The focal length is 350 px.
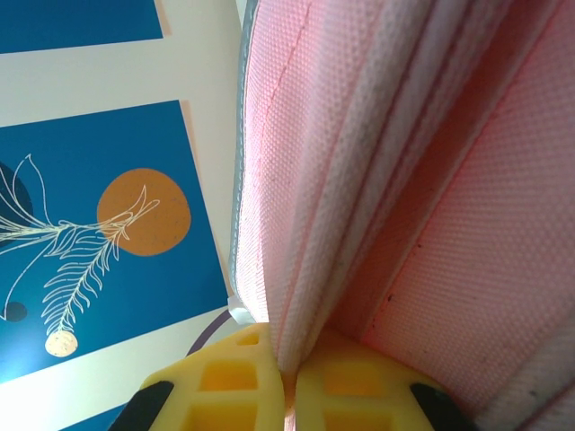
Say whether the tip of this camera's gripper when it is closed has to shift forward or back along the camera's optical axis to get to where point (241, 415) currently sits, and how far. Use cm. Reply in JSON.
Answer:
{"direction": "back", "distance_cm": 3.5}

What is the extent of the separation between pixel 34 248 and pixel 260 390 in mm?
666

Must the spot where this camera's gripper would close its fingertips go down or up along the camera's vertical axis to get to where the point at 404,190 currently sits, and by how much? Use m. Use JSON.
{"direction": "up", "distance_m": 0.038}

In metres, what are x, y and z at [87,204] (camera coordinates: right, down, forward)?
(-0.342, -0.019, 0.605)

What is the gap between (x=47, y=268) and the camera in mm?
592

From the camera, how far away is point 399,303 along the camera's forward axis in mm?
69

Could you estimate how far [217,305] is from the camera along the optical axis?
0.714m

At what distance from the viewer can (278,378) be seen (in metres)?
0.065

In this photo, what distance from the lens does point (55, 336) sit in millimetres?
608

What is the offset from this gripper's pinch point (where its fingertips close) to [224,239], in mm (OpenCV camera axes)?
(-123, 13, 606)

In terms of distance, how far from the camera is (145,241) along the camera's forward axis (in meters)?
0.647

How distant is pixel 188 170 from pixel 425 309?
639mm

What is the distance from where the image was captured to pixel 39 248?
585 millimetres

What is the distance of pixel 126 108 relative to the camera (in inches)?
24.01

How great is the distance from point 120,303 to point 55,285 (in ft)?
0.363

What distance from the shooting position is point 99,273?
0.624m

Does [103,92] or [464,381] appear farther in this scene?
[103,92]

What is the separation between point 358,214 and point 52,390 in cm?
76.2

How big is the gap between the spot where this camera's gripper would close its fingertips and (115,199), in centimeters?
61.1

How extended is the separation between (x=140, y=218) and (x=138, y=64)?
27.1 cm

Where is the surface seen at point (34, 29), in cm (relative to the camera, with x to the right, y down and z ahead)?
(-39.5, -29.3, 55.0)

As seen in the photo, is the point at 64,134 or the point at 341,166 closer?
the point at 341,166

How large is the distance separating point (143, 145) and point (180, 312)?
322mm

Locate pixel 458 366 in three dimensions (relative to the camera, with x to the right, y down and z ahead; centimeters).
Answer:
(3.1, 2.7, 6.2)
